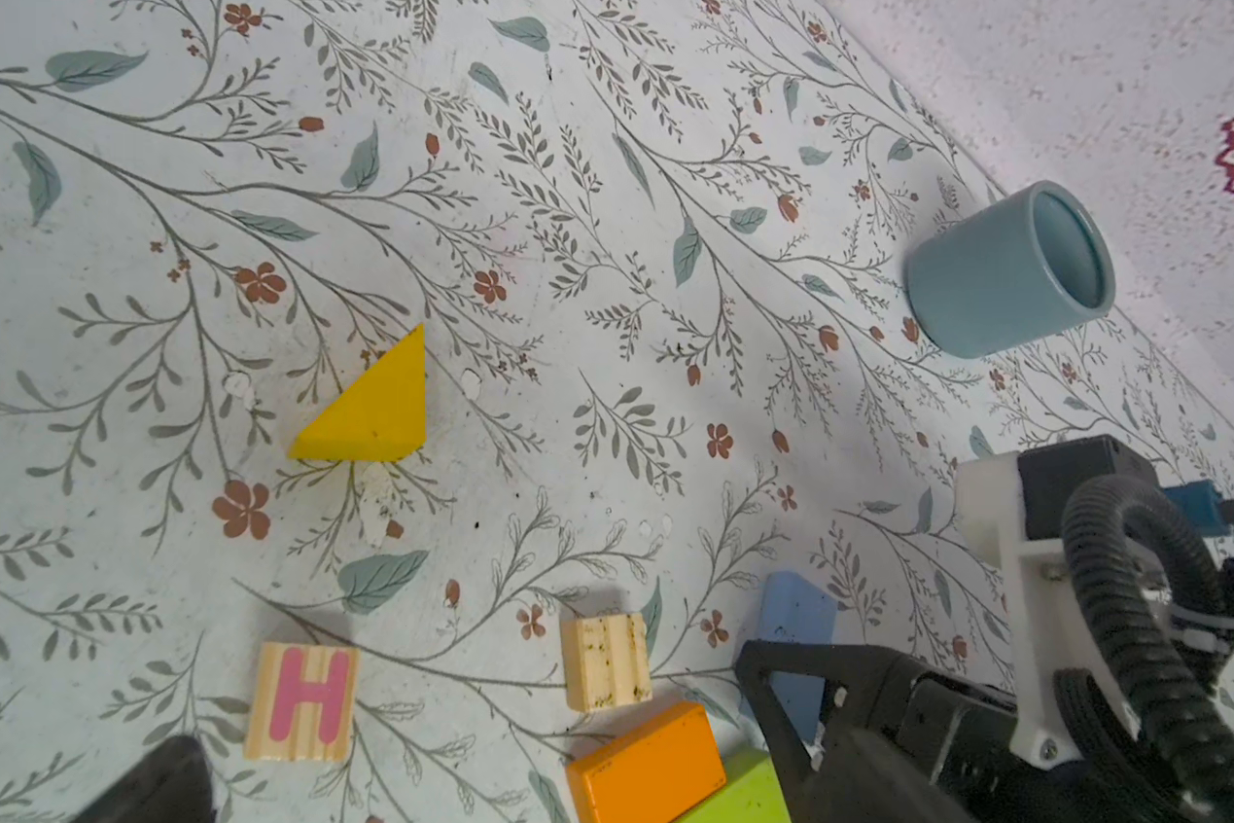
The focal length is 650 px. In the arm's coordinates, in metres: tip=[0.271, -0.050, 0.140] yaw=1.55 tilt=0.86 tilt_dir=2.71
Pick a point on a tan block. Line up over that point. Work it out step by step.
Tan block: pixel (604, 661)
Where the gripper would land: (351, 695)
Gap right in the picture ≈ 0.091 m
Gap up in the picture ≈ 0.007 m
Picture right, in the arm's axes = (cos(yaw), sin(yaw)) = (cos(1.55), sin(1.55)) = (0.021, 1.000)
Picture up, in the arm's axes = (-sin(yaw), cos(yaw)) = (-1.000, 0.021)
Move = gap right · picture right + gap up · picture up = 0.091 · (0.021, 1.000) + 0.007 · (-1.000, 0.021) = (-0.005, 0.091) m
Target = tip + move = (0.271, -0.050) + (-0.005, 0.091) = (0.266, 0.041) m
Length of the move = √((-0.005)² + 0.091²) = 0.091 m
Lined up to begin with (within 0.02 m)? 0.091 ≥ 0.02, so no
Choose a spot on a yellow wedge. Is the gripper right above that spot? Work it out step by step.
Yellow wedge: pixel (369, 411)
Where the gripper would land: (351, 695)
Gap right in the picture ≈ -0.003 m
Gap up in the picture ≈ 0.081 m
Picture right, in the arm's axes = (cos(yaw), sin(yaw)) = (cos(1.55), sin(1.55)) = (0.021, 1.000)
Picture up, in the arm's axes = (-sin(yaw), cos(yaw)) = (-1.000, 0.021)
Move = gap right · picture right + gap up · picture up = -0.003 · (0.021, 1.000) + 0.081 · (-1.000, 0.021) = (-0.081, -0.001) m
Target = tip + move = (0.271, -0.050) + (-0.081, -0.001) = (0.190, -0.051) m
Length of the move = √((-0.081)² + (-0.001)²) = 0.081 m
Lined up (within 0.02 m)? 0.081 ≥ 0.02, so no
